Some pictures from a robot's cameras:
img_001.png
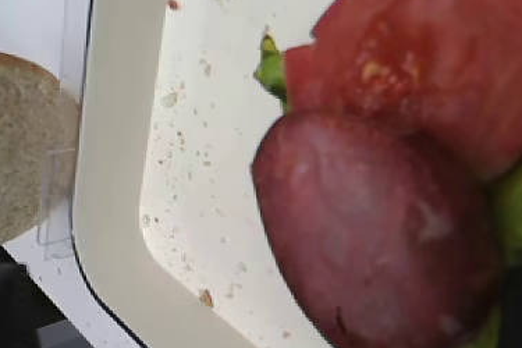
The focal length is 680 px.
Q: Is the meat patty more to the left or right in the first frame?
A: right
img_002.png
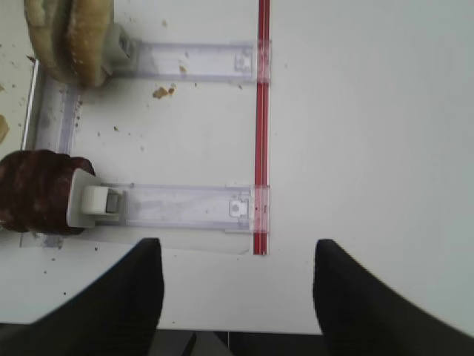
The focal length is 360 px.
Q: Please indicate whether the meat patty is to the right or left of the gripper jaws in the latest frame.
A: left
